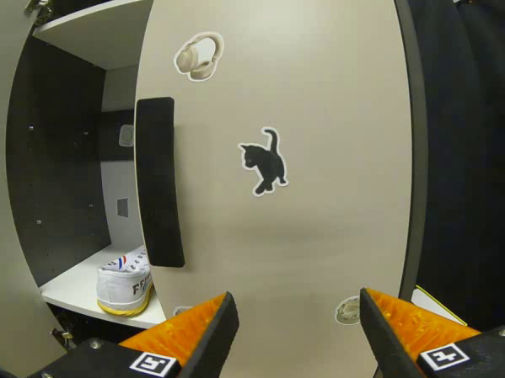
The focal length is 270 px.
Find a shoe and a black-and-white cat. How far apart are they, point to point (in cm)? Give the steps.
Shoe: pixel (123, 289), depth ≈ 23.3 cm
Black-and-white cat: pixel (261, 158), depth ≈ 22.0 cm
Difference across the image ≈ 23.5 cm
Depth difference = 23.3 - 22.0 = 1.3 cm
Straight-line distance = √(difference across the image² + depth difference²) = √(23.5² + 1.3²) = 23.5 cm
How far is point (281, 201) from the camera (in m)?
0.224
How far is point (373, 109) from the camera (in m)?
0.228
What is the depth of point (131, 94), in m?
0.526
